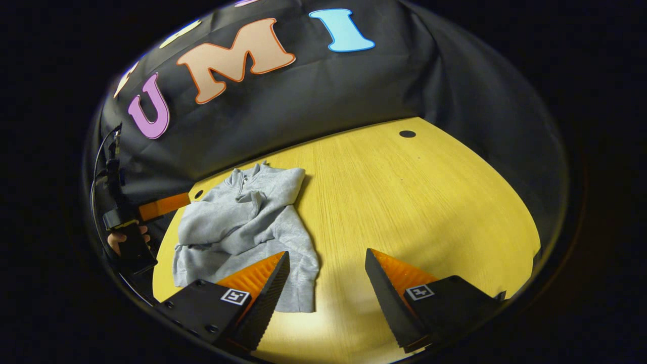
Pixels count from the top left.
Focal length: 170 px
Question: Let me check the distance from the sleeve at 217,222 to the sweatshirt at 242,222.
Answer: 9 centimetres

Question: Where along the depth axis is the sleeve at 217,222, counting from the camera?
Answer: 30 centimetres

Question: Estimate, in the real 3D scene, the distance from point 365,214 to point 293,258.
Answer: 15 centimetres

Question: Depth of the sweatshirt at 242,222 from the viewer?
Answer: 28 centimetres

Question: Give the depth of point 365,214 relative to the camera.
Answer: 28 centimetres

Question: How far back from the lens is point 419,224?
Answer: 23 centimetres

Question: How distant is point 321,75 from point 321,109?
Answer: 14 centimetres

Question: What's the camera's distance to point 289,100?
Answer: 47 centimetres

